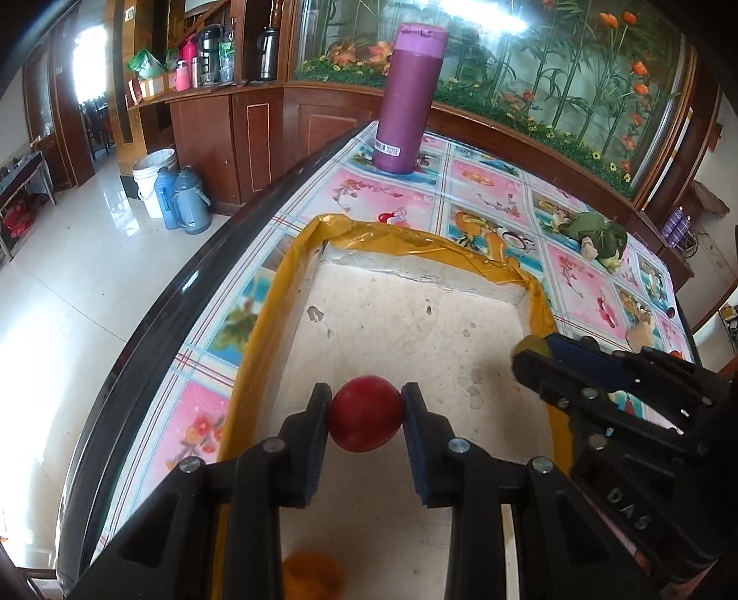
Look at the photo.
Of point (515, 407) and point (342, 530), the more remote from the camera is point (515, 407).
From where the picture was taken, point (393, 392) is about 10.7 centimetres away.
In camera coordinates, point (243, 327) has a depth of 17.9 centimetres.
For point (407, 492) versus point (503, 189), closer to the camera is point (407, 492).
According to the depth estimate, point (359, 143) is 36.9 centimetres from the camera.
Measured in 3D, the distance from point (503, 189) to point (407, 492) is 43.3 centimetres.
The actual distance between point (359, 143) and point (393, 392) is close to 39.2 centimetres.
